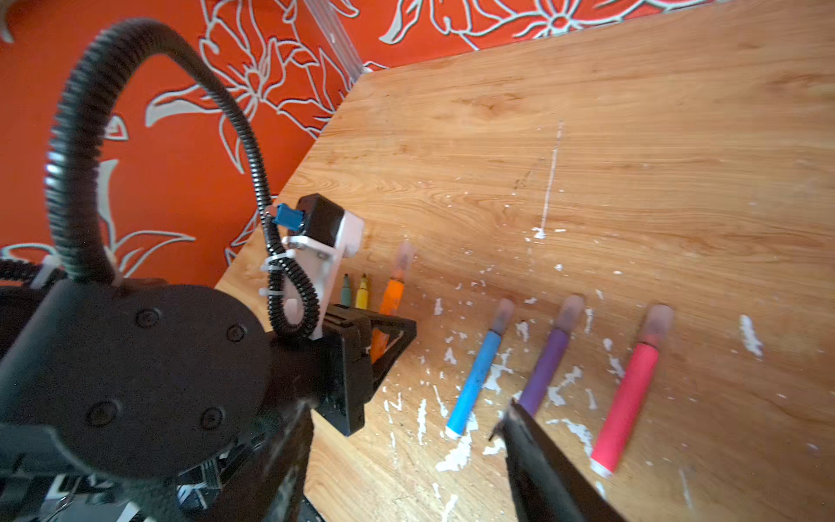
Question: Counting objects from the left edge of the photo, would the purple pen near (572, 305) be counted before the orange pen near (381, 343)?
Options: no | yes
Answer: no

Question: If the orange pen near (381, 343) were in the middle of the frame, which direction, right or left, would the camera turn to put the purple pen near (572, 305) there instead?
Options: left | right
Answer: right

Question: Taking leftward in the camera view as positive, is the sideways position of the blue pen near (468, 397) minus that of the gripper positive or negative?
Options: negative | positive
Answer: negative

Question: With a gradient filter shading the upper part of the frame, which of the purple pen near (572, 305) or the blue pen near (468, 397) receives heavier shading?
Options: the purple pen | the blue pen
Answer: the purple pen

